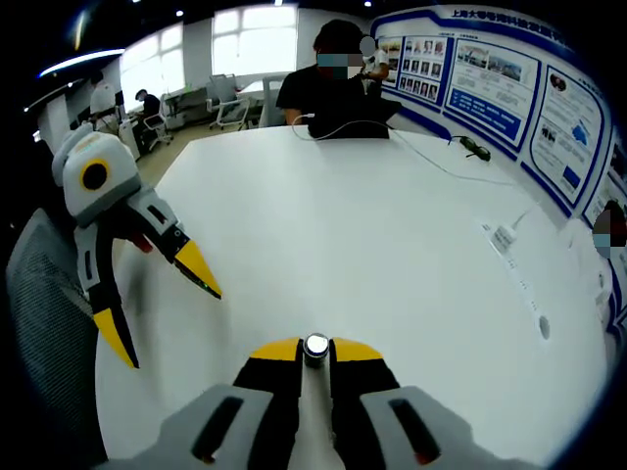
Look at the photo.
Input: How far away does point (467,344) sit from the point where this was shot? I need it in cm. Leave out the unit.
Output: 15.0
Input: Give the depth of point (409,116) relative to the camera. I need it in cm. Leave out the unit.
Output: 246.2
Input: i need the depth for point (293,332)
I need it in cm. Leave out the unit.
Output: 16.2
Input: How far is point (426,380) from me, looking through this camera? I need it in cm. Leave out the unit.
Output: 13.1
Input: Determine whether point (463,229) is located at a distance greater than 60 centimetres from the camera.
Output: No.
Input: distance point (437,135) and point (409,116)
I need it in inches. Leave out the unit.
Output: 26.4
